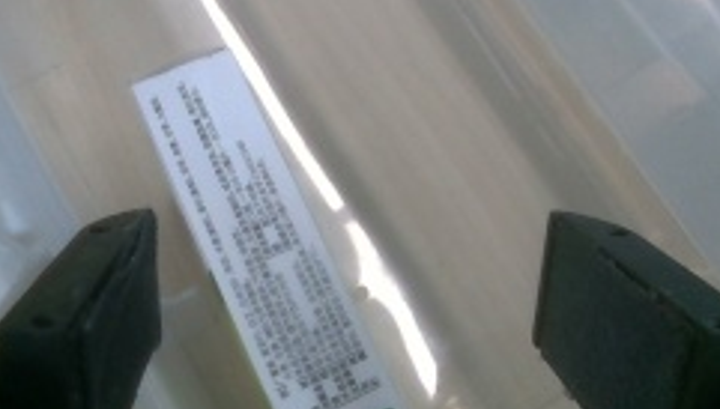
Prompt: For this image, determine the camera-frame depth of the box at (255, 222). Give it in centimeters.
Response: 15.0 cm.

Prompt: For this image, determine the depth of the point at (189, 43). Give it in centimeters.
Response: 26.2 cm.

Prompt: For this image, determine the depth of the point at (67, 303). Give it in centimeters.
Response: 7.1 cm.

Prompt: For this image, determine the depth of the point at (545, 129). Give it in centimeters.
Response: 28.0 cm.

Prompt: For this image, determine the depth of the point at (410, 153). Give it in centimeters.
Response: 26.7 cm.

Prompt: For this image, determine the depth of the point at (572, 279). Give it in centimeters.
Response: 9.8 cm.

